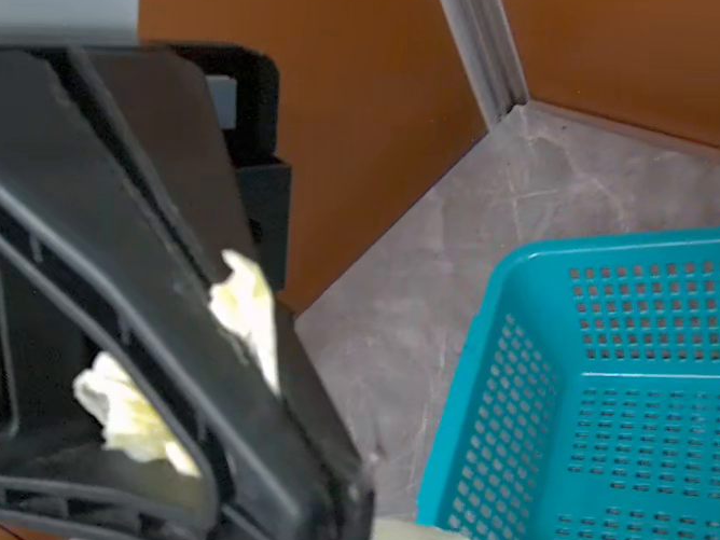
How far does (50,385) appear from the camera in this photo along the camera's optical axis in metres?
0.12

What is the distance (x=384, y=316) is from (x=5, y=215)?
0.62 meters

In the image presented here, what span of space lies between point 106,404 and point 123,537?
0.059ft

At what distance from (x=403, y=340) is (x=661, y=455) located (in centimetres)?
25.6

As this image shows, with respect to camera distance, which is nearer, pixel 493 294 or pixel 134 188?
pixel 134 188

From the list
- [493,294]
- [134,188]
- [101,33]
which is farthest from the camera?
[493,294]

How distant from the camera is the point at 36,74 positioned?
10.6cm

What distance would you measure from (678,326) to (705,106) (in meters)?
0.24

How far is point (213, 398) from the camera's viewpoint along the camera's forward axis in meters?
0.08

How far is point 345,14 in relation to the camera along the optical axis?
28.98 inches

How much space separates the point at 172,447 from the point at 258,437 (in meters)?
0.02

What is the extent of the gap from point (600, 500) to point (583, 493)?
1.3cm

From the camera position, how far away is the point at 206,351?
0.269 feet

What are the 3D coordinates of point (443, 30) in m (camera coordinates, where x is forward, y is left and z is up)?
(0.805, -0.087, 0.232)

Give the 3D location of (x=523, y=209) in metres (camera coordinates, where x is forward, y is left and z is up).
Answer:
(0.723, -0.159, 0.051)

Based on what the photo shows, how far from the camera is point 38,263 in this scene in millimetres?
94

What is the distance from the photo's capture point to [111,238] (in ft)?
0.29

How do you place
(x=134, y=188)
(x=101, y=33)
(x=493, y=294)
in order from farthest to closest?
(x=493, y=294), (x=101, y=33), (x=134, y=188)

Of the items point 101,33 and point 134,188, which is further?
point 101,33

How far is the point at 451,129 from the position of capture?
0.85m

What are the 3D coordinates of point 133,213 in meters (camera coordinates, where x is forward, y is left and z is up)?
(0.092, 0.029, 0.006)

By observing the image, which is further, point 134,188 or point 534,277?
point 534,277

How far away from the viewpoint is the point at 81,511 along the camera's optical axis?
0.337 feet
